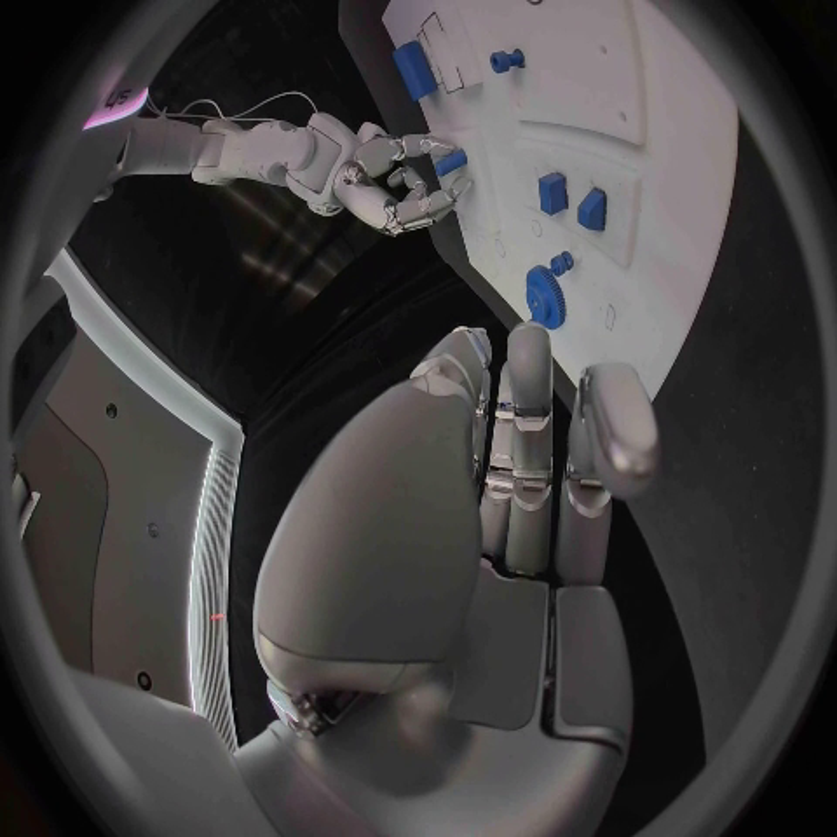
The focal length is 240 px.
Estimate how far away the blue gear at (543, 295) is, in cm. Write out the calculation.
Actual span ≈ 5.4 cm
Opposite edges: (534, 267), (554, 326)
Span in pixels = √((554 − 534)² + (326 − 267)²) = 62 px
Distance = focal length × actual span ÷ span in pixels = 240 × 5.4 ÷ 62 = 20.9 cm
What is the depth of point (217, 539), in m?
1.001
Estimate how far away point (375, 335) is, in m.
1.098
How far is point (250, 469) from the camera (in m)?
1.157
